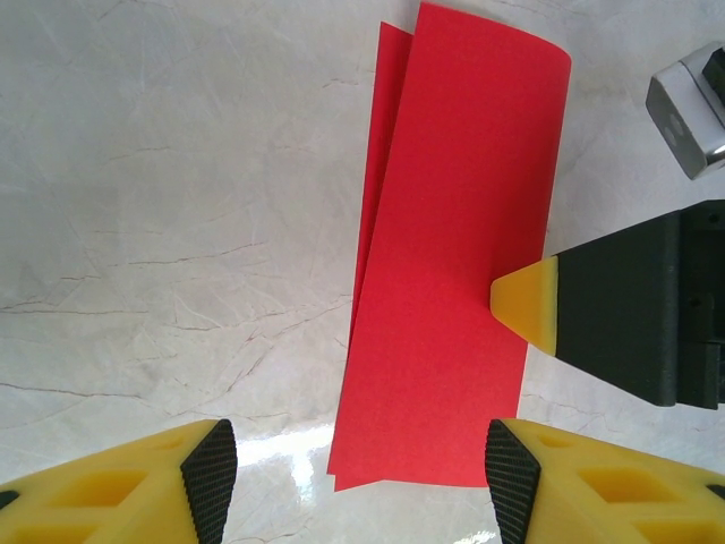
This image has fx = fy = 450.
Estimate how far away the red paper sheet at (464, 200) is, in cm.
20.4
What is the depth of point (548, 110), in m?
0.217
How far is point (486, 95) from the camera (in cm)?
19.7
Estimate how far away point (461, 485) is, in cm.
21.2
